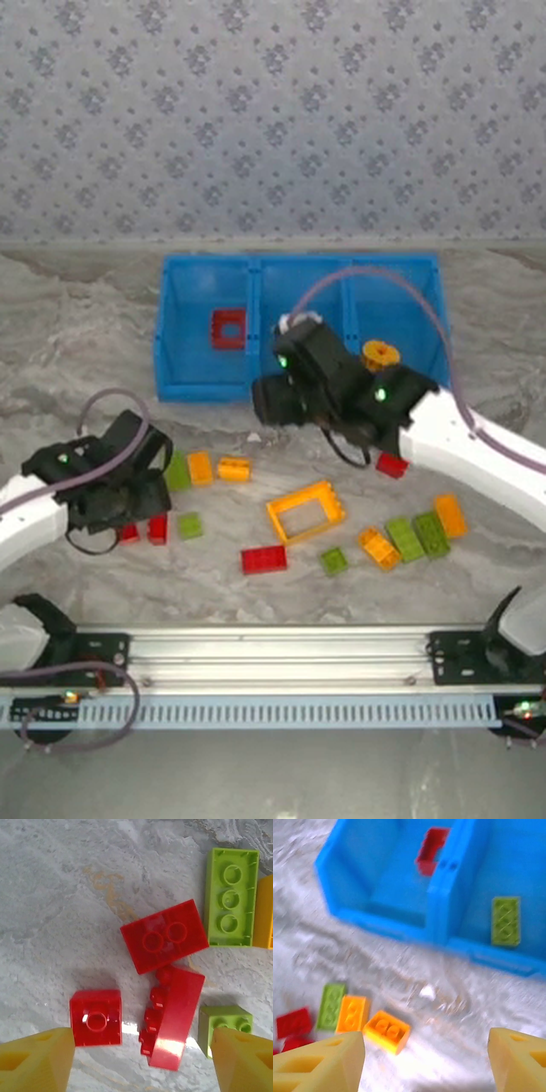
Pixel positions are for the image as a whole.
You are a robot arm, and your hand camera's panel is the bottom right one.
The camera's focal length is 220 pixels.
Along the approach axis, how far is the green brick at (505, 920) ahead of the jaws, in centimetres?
20.2 centimetres

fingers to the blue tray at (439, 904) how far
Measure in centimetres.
15.2 centimetres

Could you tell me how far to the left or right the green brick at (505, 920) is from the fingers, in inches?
4.1 inches right

